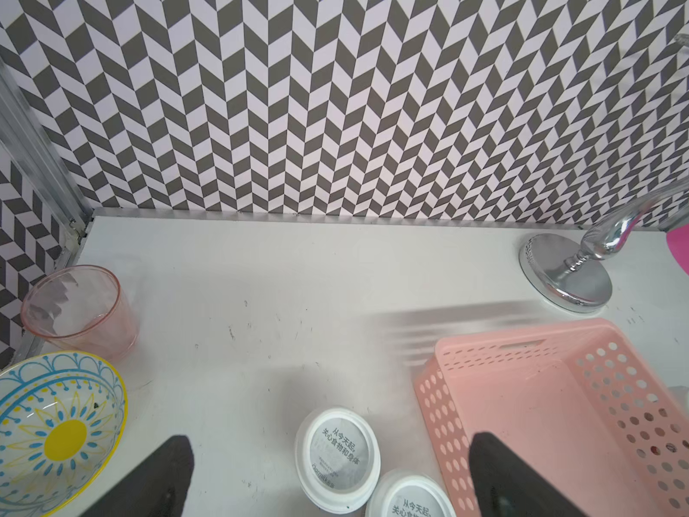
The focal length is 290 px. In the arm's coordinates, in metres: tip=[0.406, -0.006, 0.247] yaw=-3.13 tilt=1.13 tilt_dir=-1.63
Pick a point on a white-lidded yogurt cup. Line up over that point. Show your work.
White-lidded yogurt cup: pixel (336, 444)
Going straight down, the gripper lands at: (273, 485)
Error right in the picture ~ 0.047 m
Error up in the picture ~ 0.023 m
Picture right, in the arm's axes = (cos(yaw), sin(yaw)) = (cos(-3.13), sin(-3.13)) = (-1.000, -0.012)
Picture up, in the arm's axes = (-sin(yaw), cos(yaw)) = (0.012, -1.000)
Move = error right * picture right + error up * picture up = 0.047 * (-1.000, -0.012) + 0.023 * (0.012, -1.000) = (-0.047, -0.024) m
Target = tip + move = (0.406, -0.006) + (-0.047, -0.024) = (0.359, -0.030) m
Length of the move = sqrt((-0.047)**2 + (-0.024)**2) = 0.053 m
Lined up before moving (within 0.02 m)? 0.053 >= 0.02, so no
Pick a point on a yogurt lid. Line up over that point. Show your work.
Yogurt lid: pixel (408, 494)
Going straight down, the gripper lands at: (273, 485)
Error right in the picture ~ 0.102 m
Error up in the picture ~ -0.009 m
Picture right, in the arm's axes = (cos(yaw), sin(yaw)) = (cos(-3.13), sin(-3.13)) = (-1.000, -0.012)
Picture up, in the arm's axes = (-sin(yaw), cos(yaw)) = (0.012, -1.000)
Move = error right * picture right + error up * picture up = 0.102 * (-1.000, -0.012) + (-0.009) * (0.012, -1.000) = (-0.102, 0.008) m
Target = tip + move = (0.406, -0.006) + (-0.102, 0.008) = (0.304, 0.002) m
Length of the move = sqrt((-0.102)**2 + 0.008**2) = 0.102 m
Lined up before moving (within 0.02 m)? 0.102 >= 0.02, so no
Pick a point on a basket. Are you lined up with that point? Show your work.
Basket: pixel (560, 388)
Going straight down, the gripper lands at: (273, 485)
Error right in the picture ~ 0.369 m
Error up in the picture ~ 0.101 m
Picture right, in the arm's axes = (cos(yaw), sin(yaw)) = (cos(-3.13), sin(-3.13)) = (-1.000, -0.012)
Picture up, in the arm's axes = (-sin(yaw), cos(yaw)) = (0.012, -1.000)
Move = error right * picture right + error up * picture up = 0.369 * (-1.000, -0.012) + 0.101 * (0.012, -1.000) = (-0.368, -0.105) m
Target = tip + move = (0.406, -0.006) + (-0.368, -0.105) = (0.038, -0.111) m
Length of the move = sqrt((-0.368)**2 + (-0.105)**2) = 0.383 m
Lined up (within 0.02 m)? 0.383 >= 0.02, so no
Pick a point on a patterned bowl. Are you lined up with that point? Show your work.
Patterned bowl: pixel (29, 440)
Going straight down, the gripper lands at: (273, 485)
Error right in the picture ~ -0.217 m
Error up in the picture ~ 0.028 m
Picture right, in the arm's axes = (cos(yaw), sin(yaw)) = (cos(-3.13), sin(-3.13)) = (-1.000, -0.012)
Picture up, in the arm's axes = (-sin(yaw), cos(yaw)) = (0.012, -1.000)
Move = error right * picture right + error up * picture up = -0.217 * (-1.000, -0.012) + 0.028 * (0.012, -1.000) = (0.217, -0.025) m
Target = tip + move = (0.406, -0.006) + (0.217, -0.025) = (0.623, -0.031) m
Length of the move = sqrt(0.217**2 + (-0.025)**2) = 0.218 m
Lined up (within 0.02 m)? 0.218 >= 0.02, so no
